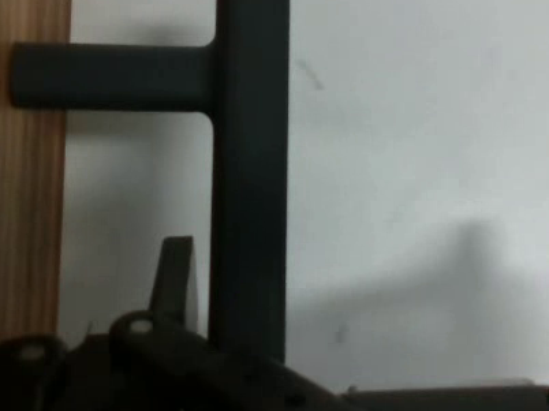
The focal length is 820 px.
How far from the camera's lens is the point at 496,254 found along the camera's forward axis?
0.729 feet

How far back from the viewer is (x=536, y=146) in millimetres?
224

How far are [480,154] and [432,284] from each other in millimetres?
37

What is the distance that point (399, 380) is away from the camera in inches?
8.64

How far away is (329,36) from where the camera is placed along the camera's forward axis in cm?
22.5

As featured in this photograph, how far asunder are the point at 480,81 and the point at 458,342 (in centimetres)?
7.0

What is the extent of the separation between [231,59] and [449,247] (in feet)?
0.30

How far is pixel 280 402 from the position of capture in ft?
0.36

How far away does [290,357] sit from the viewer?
0.22 m

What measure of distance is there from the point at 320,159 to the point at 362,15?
42mm

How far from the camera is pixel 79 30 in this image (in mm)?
223

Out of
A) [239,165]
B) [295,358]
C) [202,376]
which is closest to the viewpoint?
[202,376]

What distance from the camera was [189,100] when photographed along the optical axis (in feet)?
0.54

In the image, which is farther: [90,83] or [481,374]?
[481,374]

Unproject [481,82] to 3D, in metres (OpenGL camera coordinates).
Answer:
(0.056, 0.033, -0.225)

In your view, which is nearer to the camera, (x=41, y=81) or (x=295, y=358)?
(x=41, y=81)

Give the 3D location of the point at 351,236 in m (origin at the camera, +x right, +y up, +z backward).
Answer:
(0.020, -0.008, -0.221)

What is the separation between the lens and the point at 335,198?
222 mm

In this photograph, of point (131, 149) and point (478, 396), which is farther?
point (131, 149)

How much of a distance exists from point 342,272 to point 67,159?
79mm

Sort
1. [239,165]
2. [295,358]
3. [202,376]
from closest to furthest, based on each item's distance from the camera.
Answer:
[202,376], [239,165], [295,358]

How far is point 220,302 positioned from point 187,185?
70 mm

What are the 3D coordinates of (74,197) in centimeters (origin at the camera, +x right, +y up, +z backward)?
(-5.3, 0.2, -21.8)
